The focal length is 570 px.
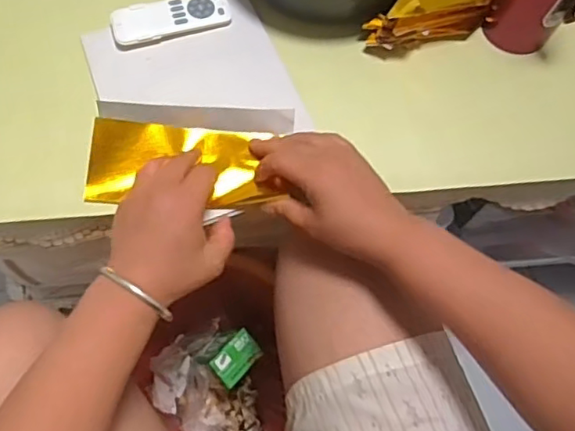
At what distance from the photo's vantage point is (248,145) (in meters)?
0.542

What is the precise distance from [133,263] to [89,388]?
0.302 feet

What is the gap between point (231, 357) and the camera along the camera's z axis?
74.2 centimetres

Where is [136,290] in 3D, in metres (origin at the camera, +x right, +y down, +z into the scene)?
(-0.115, 0.054, 0.431)

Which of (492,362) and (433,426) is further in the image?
(433,426)

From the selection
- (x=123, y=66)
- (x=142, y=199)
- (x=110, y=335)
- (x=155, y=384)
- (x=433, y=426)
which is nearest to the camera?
(x=110, y=335)

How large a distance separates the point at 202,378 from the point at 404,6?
0.509 metres

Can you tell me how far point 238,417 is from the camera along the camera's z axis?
2.663 feet

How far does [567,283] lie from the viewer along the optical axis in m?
1.219

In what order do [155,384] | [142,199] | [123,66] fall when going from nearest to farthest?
[142,199] → [123,66] → [155,384]

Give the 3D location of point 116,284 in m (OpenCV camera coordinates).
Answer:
(-0.130, 0.049, 0.427)

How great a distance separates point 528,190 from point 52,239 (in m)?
0.473

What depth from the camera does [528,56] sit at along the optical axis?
2.032 ft

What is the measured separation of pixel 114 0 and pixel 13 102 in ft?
0.537

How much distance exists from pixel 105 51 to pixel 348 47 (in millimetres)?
258

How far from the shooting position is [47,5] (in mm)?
602

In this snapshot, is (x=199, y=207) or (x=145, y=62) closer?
(x=199, y=207)

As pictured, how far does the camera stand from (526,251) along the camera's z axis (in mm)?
956

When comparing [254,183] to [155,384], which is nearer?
[254,183]

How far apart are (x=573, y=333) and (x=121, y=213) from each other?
1.073 feet

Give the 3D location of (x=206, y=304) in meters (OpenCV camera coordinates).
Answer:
(-0.118, 0.119, 0.817)

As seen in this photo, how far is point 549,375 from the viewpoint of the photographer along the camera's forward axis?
1.355ft

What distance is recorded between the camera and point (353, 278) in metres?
0.527
